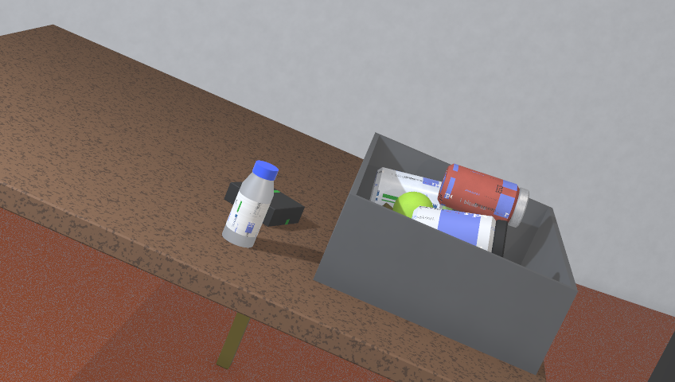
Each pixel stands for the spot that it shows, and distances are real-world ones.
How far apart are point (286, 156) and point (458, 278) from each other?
1.920 ft

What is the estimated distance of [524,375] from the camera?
1362mm

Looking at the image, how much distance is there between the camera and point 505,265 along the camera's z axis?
1.347 meters

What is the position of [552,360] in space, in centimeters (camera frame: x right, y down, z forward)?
(84.1, 66.3, 434.3)

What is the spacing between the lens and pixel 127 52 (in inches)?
189.11

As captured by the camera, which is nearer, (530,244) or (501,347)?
(501,347)

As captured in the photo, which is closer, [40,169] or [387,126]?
[40,169]

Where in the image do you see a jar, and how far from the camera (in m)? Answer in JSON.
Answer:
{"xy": [482, 195], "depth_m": 1.589}

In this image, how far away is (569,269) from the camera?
142.6cm

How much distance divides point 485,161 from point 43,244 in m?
2.404

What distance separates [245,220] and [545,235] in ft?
1.653

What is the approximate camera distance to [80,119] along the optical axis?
160.9 cm

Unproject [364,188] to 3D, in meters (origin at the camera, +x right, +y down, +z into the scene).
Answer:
(0.042, -0.004, 1.749)

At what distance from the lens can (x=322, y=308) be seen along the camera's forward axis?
130.4cm

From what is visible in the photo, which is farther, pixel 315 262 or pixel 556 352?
pixel 556 352

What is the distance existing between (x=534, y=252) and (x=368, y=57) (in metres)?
3.370

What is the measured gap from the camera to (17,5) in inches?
183.78

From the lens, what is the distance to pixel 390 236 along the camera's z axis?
4.444 ft
